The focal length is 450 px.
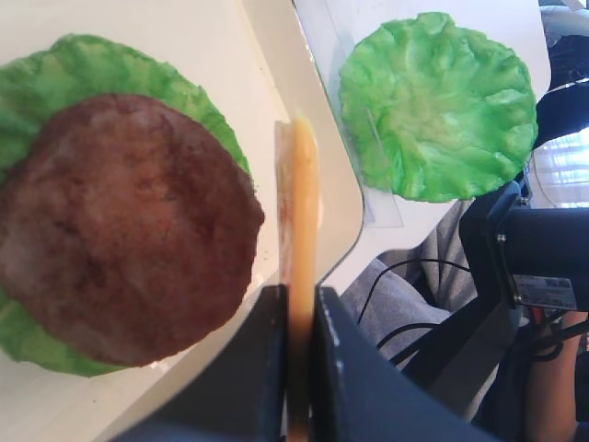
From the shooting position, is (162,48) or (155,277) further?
(162,48)

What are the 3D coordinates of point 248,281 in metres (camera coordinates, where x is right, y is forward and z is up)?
(-0.018, 0.176, -0.031)

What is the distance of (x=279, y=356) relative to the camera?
0.284 feet

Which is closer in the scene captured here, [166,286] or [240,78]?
[166,286]

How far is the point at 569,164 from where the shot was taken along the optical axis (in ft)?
9.400

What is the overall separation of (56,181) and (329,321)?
0.091 metres

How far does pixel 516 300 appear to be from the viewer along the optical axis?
0.445m

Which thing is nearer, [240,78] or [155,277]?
[155,277]

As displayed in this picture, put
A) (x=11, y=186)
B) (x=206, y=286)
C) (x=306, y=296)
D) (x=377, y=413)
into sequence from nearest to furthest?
(x=377, y=413), (x=306, y=296), (x=11, y=186), (x=206, y=286)

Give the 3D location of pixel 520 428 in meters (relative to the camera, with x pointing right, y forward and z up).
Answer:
(0.413, 0.835, -0.419)

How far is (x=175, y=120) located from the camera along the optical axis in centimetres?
15.8

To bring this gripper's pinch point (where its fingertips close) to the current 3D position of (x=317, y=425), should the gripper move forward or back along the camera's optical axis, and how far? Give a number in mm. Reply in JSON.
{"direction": "back", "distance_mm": 22}

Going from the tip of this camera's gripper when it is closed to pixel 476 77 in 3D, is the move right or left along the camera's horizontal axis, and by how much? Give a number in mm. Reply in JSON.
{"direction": "right", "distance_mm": 94}

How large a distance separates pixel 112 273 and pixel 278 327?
73 mm

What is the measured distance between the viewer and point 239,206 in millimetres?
175

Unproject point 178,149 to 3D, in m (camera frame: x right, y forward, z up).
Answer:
(-0.041, 0.158, 0.018)

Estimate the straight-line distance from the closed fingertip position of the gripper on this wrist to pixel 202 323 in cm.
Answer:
5.3

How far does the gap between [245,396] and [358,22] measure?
27.7cm

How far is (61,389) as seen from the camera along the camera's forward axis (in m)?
0.173

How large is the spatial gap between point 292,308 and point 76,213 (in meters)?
0.078

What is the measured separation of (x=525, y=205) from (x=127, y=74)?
415 millimetres

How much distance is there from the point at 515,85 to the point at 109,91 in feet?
0.631

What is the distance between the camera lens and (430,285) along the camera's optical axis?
36.49 inches

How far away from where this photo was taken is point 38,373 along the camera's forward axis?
0.167 meters

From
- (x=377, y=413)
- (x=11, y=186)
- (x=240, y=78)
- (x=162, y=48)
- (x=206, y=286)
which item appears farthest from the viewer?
(x=240, y=78)

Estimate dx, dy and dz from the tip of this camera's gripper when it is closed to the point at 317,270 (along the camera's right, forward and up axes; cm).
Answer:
(1.1, 12.6, -1.0)

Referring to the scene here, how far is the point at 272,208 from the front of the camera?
246 mm
